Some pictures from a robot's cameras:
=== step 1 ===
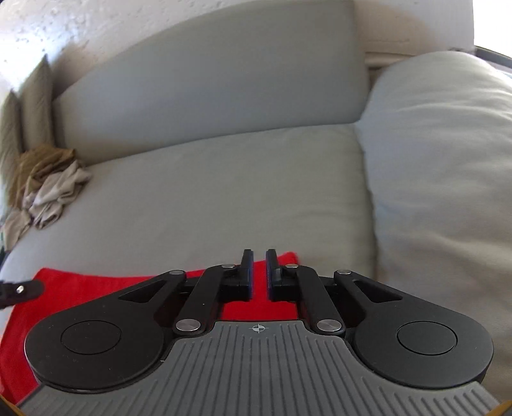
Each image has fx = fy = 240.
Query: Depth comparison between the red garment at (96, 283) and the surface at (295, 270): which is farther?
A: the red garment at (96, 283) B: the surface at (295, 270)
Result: A
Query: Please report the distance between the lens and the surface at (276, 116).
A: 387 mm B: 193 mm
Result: A
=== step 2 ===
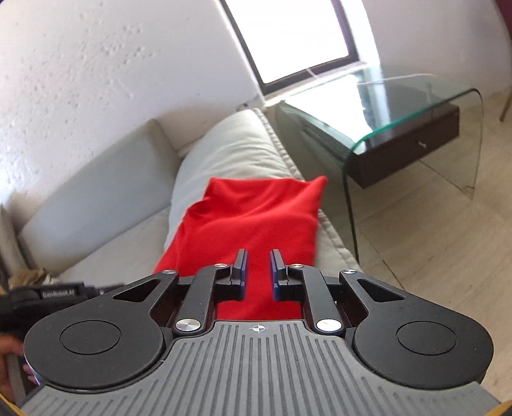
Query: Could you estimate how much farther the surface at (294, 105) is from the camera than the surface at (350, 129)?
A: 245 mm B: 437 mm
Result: A
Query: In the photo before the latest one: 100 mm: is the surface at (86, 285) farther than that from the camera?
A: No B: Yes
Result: B
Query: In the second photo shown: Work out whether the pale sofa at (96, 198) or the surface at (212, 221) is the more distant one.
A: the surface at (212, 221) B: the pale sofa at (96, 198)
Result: B
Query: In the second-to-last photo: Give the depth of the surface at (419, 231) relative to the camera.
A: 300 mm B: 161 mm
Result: B
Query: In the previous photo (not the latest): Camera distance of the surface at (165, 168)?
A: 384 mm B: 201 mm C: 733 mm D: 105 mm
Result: A
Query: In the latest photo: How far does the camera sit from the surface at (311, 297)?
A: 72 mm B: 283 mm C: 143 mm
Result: A
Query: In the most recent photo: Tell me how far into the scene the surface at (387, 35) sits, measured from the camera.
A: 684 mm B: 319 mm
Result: A
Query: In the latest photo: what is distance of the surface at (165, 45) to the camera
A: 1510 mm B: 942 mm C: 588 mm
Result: C
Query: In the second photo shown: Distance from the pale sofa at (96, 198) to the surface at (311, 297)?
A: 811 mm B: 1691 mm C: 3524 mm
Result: A
